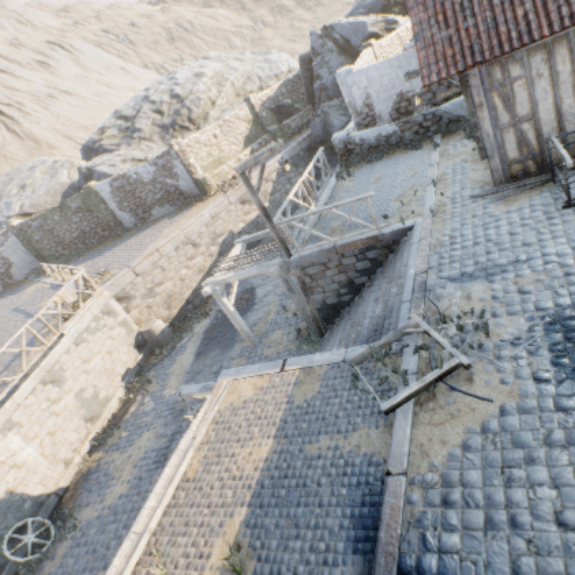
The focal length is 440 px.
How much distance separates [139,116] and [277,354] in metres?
25.4

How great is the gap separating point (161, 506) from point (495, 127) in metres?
10.2

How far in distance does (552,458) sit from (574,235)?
4.77 meters

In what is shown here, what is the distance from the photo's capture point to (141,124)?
3268cm

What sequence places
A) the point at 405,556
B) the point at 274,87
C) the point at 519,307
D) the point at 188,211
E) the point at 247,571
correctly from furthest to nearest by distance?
the point at 274,87 → the point at 188,211 → the point at 519,307 → the point at 247,571 → the point at 405,556

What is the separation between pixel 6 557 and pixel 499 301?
48.5 ft

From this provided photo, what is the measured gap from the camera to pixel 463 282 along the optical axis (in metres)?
8.12

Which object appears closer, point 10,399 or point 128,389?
point 10,399

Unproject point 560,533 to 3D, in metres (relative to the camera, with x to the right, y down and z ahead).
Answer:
(2.82, 2.54, 4.10)

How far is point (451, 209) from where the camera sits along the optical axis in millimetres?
10722

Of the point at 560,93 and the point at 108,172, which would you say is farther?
the point at 108,172

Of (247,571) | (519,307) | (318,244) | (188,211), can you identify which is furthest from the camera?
(188,211)

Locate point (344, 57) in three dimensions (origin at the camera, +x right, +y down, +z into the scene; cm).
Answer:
(337, -1303, 2494)

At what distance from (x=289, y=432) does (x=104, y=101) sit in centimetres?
7104

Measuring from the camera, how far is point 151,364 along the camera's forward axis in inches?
769

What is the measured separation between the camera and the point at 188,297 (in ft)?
72.2

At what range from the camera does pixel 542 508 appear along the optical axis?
4.36 meters

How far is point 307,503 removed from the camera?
602 centimetres

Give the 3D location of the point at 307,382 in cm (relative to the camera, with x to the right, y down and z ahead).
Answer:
(41, 178, 814)

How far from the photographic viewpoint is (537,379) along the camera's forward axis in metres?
5.64

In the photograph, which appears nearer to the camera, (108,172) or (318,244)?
(318,244)

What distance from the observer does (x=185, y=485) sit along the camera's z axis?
755 centimetres

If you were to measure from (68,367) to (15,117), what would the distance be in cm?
5033
